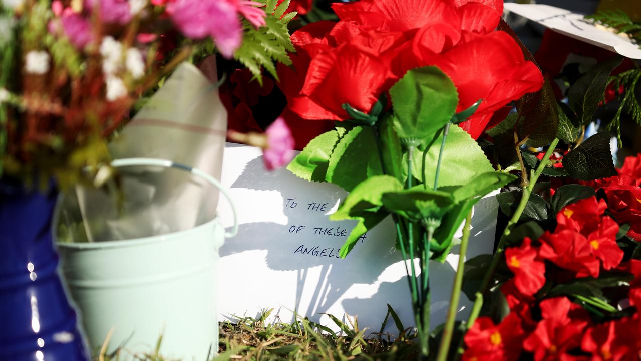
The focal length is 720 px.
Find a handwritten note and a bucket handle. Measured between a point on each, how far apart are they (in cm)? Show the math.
Handwritten note: at (311, 251), depth ~ 61.8 cm
Bucket handle: at (185, 168), depth ~ 49.4 cm
Difference across the image ~ 10.9 cm
Depth difference = 61.8 - 49.4 = 12.4 cm
Distance = sqrt(difference across the image**2 + depth difference**2) = sqrt(10.9**2 + 12.4**2) = 16.5 cm
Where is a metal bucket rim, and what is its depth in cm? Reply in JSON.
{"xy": [136, 240], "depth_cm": 49.5}
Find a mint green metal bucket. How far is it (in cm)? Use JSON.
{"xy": [148, 285], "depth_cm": 50.9}
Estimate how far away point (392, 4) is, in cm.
57.0
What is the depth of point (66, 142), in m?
0.408
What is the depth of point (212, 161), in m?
0.523
